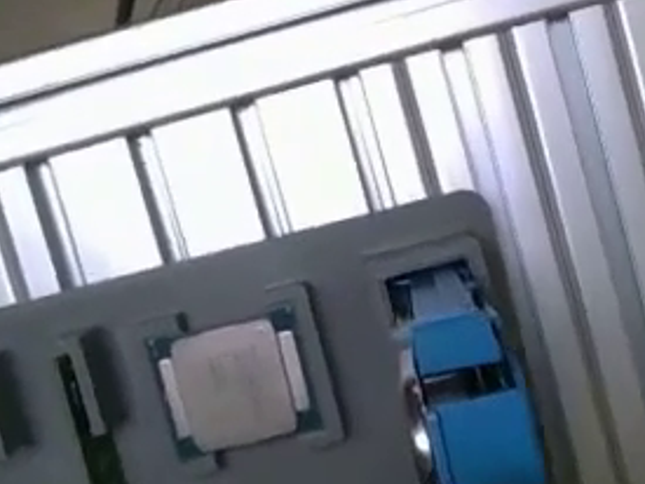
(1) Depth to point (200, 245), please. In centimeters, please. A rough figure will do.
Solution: Approximately 34 cm
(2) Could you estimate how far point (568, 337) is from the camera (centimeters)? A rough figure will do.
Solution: Approximately 34 cm
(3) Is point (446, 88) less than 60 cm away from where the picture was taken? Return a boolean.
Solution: True
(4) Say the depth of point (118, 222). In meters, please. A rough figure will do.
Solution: Approximately 0.35 m
